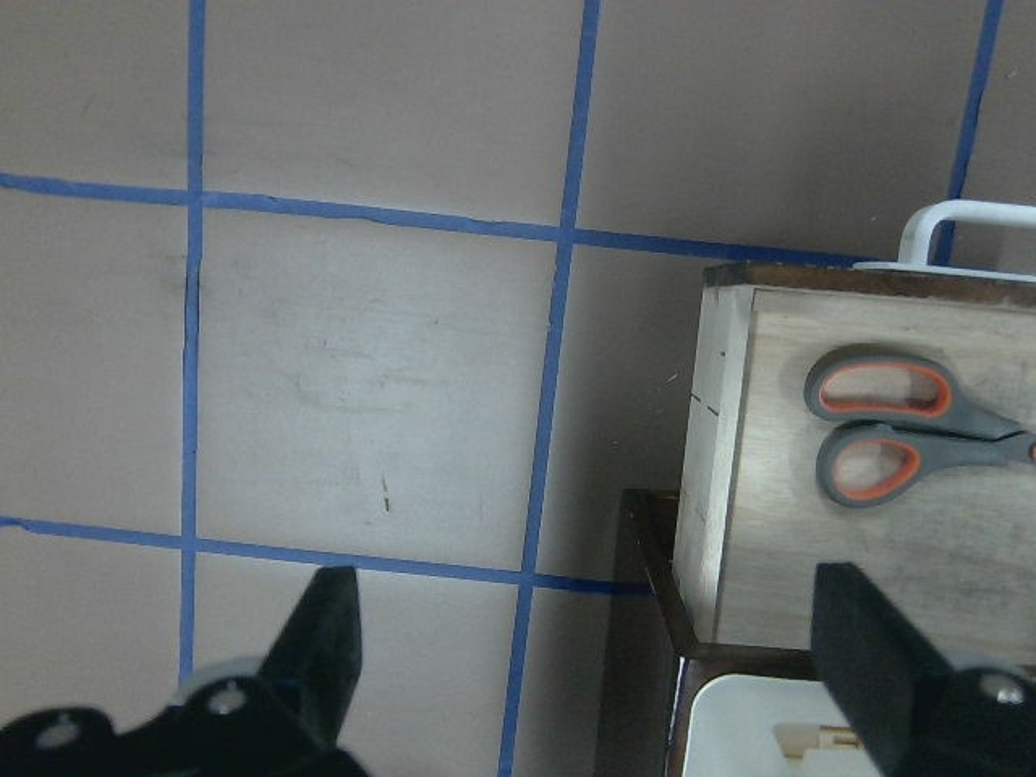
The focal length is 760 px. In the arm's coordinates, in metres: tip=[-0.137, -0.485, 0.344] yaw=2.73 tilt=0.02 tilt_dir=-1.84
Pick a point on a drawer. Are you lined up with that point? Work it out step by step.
Drawer: pixel (761, 455)
Spot straight below the gripper: (562, 348)
Offset right in the image: about 0.097 m
Offset up in the image: about -0.038 m
Image right, in the arm's axes = (cos(yaw), sin(yaw)) = (cos(2.73), sin(2.73)) = (-0.916, 0.400)
Image up, in the arm's axes = (-sin(yaw), cos(yaw)) = (-0.400, -0.916)
Move = offset right * image right + offset up * image up = 0.097 * (-0.916, 0.400) + (-0.038) * (-0.400, -0.916) = (-0.074, 0.074) m
Goal = tip + move = (-0.137, -0.485) + (-0.074, 0.074) = (-0.211, -0.411) m
Distance to move = sqrt((-0.074)^2 + 0.074^2) = 0.105 m
Lined up (within 0.02 m)? 0.105 >= 0.02, so no
